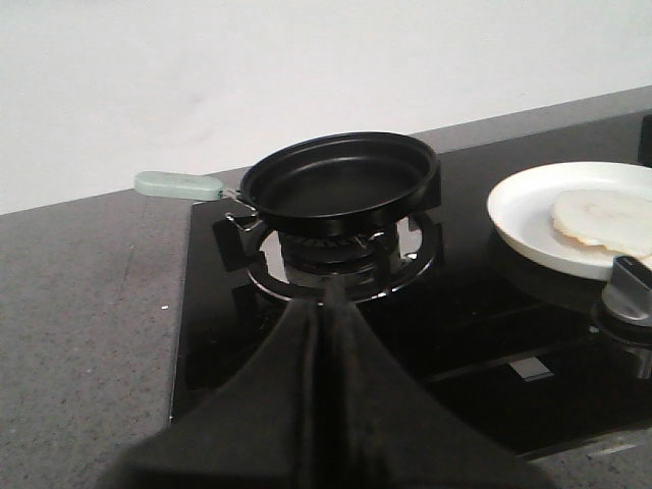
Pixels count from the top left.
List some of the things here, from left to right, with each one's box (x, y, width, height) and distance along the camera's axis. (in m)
black gas stove: [172, 112, 480, 345], 0.335 m
black frying pan: [240, 132, 197, 105], 0.453 m
white plate: [487, 162, 165, 118], 0.469 m
flatbread: [551, 189, 101, 70], 0.405 m
silver stove knob: [602, 256, 50, 72], 0.325 m

